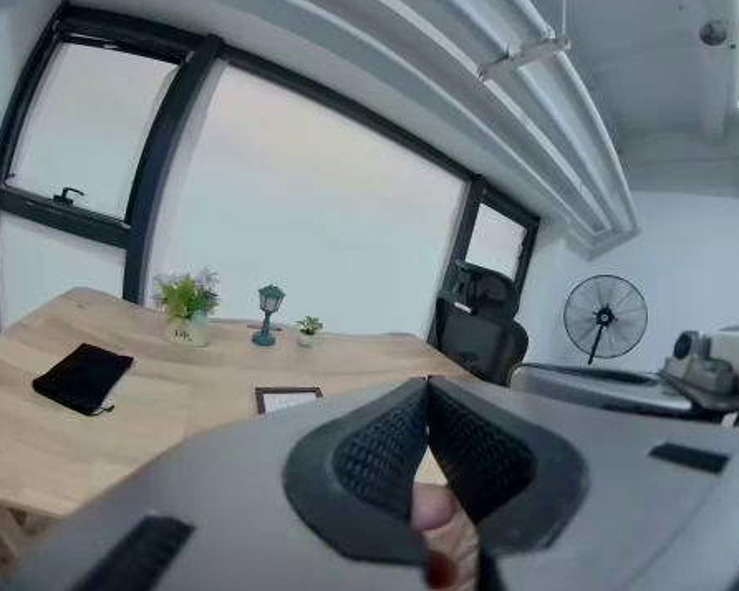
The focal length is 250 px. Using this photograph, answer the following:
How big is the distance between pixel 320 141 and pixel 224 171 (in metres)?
0.467

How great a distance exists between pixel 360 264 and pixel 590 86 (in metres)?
2.572

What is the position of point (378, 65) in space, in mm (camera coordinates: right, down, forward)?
(-10, -915, 747)

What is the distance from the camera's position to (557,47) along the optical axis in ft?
1.345

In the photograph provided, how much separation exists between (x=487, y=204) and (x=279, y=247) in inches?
55.06

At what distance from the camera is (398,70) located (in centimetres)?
78.0

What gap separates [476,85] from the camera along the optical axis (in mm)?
841

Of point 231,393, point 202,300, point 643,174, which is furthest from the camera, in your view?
point 643,174

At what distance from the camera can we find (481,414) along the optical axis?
0.246ft

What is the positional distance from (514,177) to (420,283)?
0.924m

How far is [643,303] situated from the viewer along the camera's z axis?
1.346 metres

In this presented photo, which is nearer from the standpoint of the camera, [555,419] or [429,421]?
[555,419]

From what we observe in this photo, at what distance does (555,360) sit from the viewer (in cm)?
219.3

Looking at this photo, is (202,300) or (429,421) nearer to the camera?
(429,421)

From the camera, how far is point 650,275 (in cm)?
147.1

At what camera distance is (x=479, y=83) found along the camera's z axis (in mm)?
819

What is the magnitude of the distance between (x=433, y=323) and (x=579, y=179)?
1521 mm

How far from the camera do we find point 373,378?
2.470ft

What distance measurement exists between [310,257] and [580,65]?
2.650m

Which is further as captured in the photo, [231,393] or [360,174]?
[360,174]

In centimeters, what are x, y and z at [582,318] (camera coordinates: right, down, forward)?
(197.5, 30.3, 183.3)

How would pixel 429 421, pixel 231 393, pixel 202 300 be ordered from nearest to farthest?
pixel 429 421, pixel 231 393, pixel 202 300

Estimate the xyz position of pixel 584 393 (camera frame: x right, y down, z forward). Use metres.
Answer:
(0.100, 0.053, 0.092)
